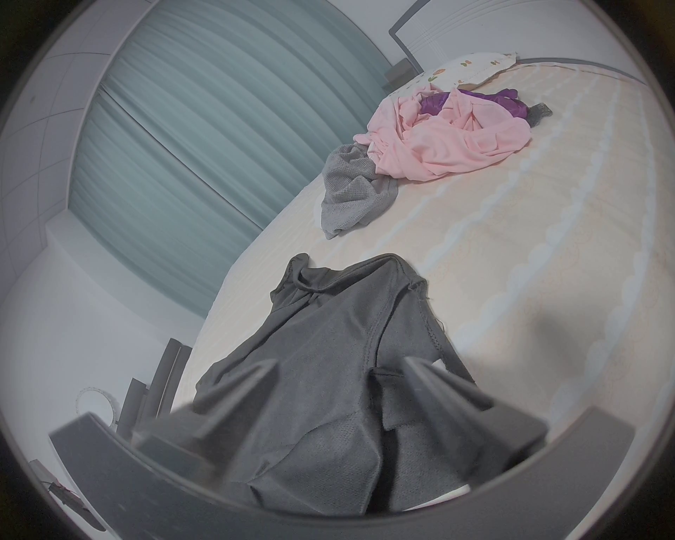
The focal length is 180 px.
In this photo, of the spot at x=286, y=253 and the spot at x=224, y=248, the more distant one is the spot at x=224, y=248.
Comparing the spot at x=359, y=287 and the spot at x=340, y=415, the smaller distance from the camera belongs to the spot at x=340, y=415.
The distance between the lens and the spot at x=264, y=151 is 116.4 cm.
